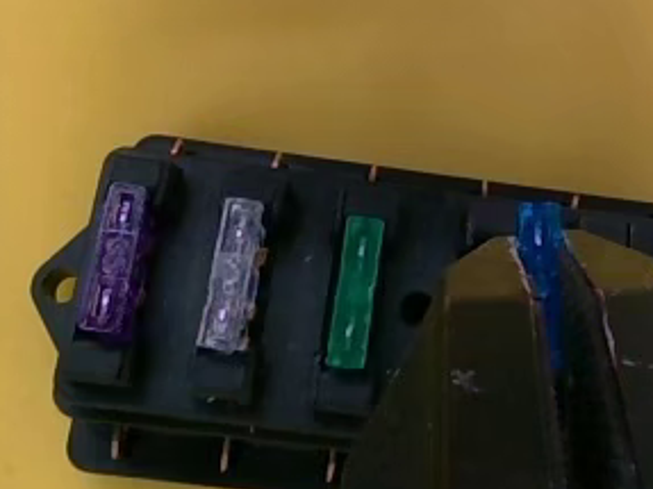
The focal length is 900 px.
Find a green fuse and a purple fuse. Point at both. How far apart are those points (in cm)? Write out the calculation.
Green fuse: pixel (349, 292), depth ≈ 12.7 cm
Purple fuse: pixel (114, 267), depth ≈ 12.4 cm
Gap across the image ≈ 3.2 cm
Depth gap = 12.7 - 12.4 = 0.3 cm
Distance = sqrt(gap across the image^2 + depth gap^2) = sqrt(3.2^2 + 0.3^2) = 3.2 cm
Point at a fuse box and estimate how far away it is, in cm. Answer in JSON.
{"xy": [187, 380], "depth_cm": 12.5}
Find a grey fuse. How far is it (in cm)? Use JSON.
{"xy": [230, 276], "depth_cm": 12.6}
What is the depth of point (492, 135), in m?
0.166
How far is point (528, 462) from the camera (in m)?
0.061
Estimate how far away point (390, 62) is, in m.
0.167
